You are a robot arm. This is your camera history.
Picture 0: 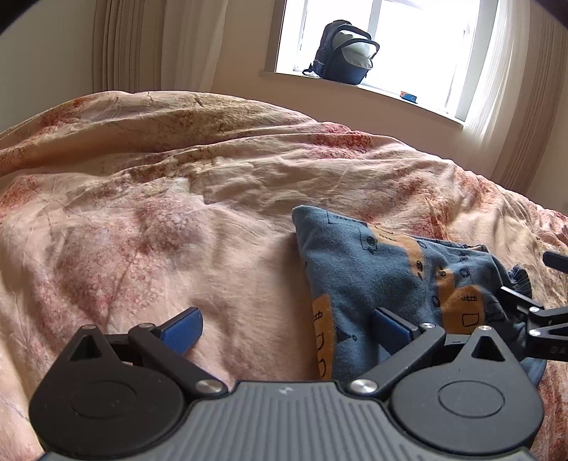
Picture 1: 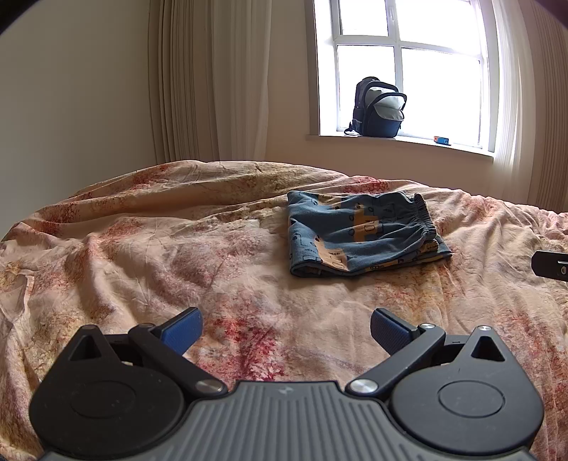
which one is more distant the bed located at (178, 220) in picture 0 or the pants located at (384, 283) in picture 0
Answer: bed
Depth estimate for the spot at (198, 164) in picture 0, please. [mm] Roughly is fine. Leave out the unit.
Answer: 281
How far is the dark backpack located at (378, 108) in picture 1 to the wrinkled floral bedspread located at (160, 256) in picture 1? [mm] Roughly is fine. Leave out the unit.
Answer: 1658
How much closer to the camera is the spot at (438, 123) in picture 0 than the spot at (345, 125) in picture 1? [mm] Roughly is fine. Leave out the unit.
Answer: 519
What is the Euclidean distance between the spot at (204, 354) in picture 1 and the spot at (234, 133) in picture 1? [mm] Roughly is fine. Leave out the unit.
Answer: 1753
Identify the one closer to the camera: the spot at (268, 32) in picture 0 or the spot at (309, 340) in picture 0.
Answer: spot at (309, 340) in picture 0
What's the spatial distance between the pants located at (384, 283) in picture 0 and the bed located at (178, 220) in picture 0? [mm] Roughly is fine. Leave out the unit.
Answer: 166
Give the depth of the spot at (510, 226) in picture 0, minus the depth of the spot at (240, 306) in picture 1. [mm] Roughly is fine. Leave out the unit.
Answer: 59
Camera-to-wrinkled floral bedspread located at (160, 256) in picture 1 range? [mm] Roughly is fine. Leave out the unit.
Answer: 337
